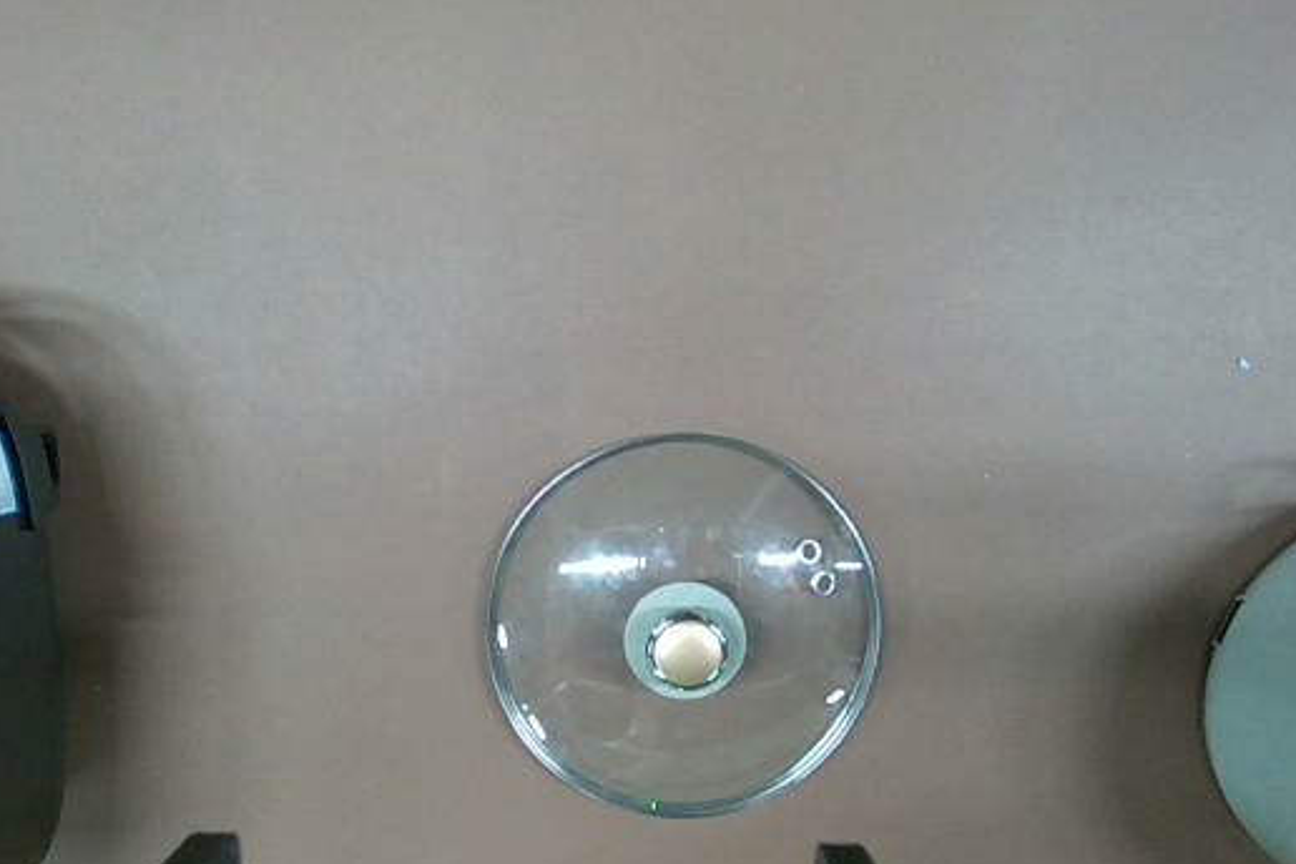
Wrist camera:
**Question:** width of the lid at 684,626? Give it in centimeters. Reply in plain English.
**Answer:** About 23.8 centimetres.

